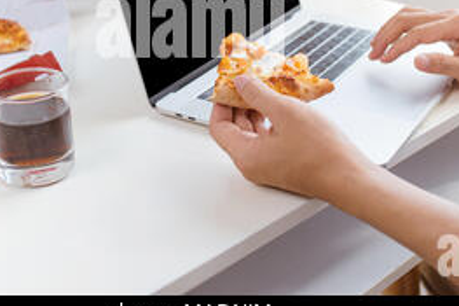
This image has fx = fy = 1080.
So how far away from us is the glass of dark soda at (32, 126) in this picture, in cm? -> Roughly 86.3cm
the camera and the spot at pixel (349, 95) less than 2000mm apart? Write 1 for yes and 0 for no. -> 1
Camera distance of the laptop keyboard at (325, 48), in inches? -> Roughly 41.6in
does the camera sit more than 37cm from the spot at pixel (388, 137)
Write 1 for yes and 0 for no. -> 1
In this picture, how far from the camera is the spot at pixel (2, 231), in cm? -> Roughly 81.2cm
